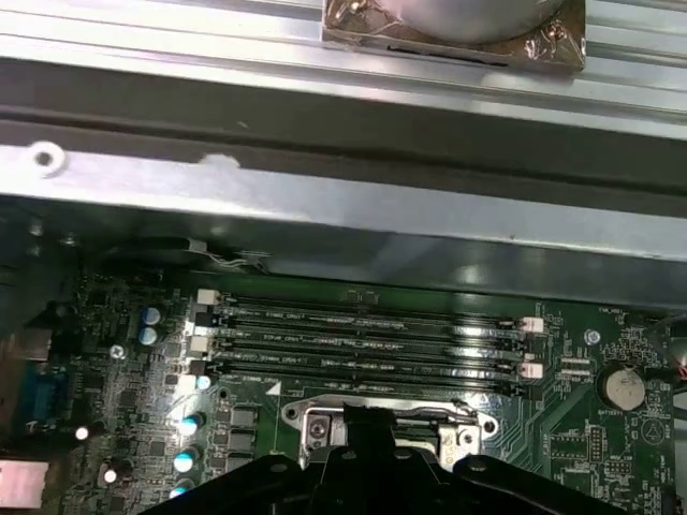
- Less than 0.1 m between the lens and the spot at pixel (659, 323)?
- No.
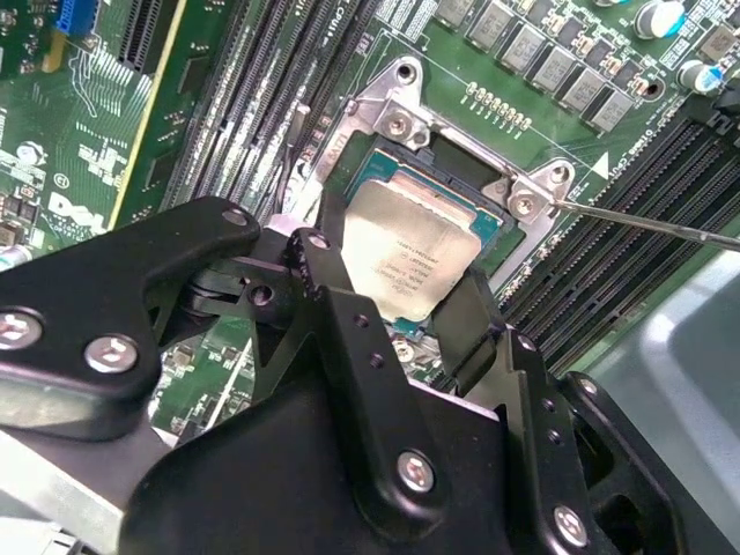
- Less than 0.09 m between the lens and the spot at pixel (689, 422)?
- No.
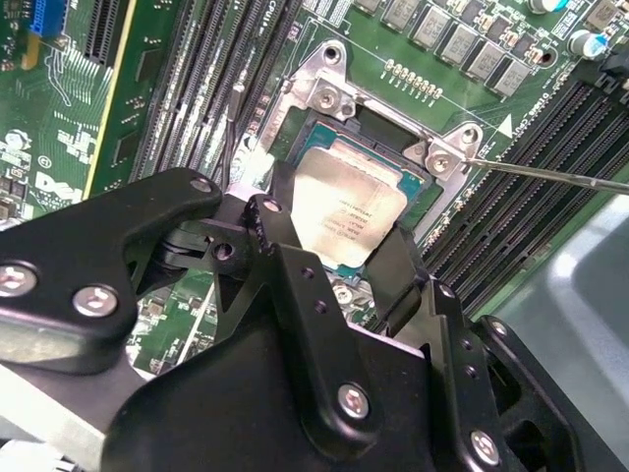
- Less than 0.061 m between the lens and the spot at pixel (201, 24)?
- No.
